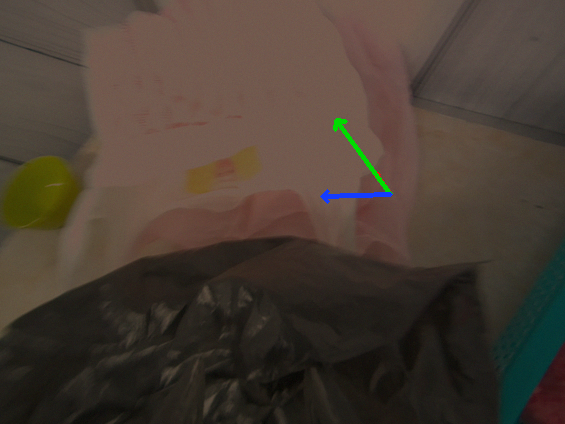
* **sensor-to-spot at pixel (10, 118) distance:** 31.8 cm
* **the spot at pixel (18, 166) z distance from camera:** 33.7 cm
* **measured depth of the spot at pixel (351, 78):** 18.6 cm
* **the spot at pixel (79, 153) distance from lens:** 39.4 cm
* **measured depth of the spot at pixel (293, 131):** 19.3 cm
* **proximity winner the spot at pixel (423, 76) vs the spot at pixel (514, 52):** the spot at pixel (514, 52)
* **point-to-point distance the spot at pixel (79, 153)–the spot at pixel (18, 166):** 8.6 cm
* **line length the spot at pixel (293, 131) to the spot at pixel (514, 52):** 26.5 cm
